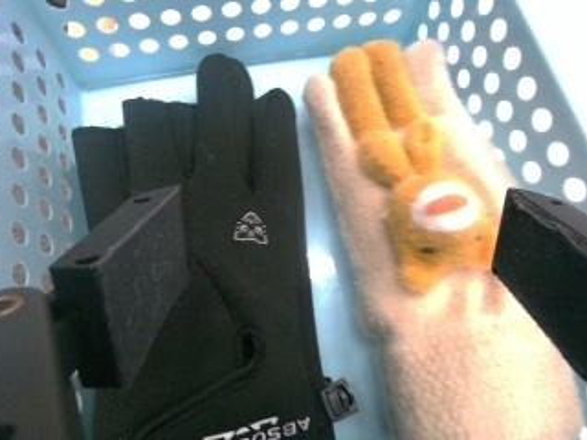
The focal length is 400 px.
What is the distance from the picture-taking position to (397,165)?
0.525 feet

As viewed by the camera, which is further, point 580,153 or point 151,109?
point 151,109

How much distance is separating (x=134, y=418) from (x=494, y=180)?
160 millimetres

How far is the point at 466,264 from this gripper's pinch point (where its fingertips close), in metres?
0.06

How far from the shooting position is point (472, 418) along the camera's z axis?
0.13 m

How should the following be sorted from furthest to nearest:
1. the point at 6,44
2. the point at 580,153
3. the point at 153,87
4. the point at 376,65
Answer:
the point at 153,87
the point at 376,65
the point at 6,44
the point at 580,153

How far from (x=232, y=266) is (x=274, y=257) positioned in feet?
0.06

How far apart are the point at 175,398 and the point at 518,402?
121 mm

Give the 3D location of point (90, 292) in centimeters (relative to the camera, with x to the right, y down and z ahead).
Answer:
(-3.4, 1.2, 6.9)

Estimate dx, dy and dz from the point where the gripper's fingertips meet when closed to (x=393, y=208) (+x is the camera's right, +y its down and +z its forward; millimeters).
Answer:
(21, -11, 39)

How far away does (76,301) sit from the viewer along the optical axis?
7.0 cm

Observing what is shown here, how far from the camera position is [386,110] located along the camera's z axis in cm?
18.2

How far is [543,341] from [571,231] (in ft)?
0.29

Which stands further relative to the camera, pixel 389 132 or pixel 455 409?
pixel 389 132

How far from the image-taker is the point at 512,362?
13.9cm

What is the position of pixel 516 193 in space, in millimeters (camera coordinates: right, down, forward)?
(54, -6, 93)

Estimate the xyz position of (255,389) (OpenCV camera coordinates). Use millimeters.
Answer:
(-14, 62, 146)

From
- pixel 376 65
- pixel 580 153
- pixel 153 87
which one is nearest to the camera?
pixel 580 153

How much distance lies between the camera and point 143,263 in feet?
0.27

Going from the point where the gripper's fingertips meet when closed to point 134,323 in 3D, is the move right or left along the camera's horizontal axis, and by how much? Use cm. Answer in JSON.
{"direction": "left", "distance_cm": 4.8}

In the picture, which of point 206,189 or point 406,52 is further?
point 406,52

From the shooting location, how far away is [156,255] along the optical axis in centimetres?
8.9

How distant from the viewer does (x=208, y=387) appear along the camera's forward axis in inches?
5.61

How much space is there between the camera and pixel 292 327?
15.9cm

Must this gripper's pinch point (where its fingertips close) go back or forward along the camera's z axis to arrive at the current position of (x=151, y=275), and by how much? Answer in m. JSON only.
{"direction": "back", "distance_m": 0.026}

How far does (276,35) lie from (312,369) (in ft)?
0.56

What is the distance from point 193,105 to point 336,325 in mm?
119
